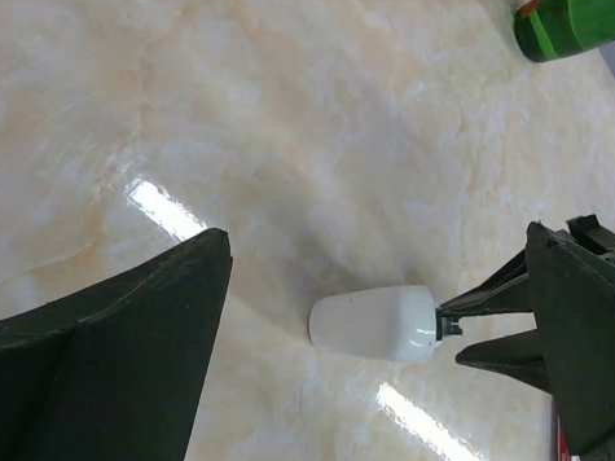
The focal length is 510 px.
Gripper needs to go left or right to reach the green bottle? right
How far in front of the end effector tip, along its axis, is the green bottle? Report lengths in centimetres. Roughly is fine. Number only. 31
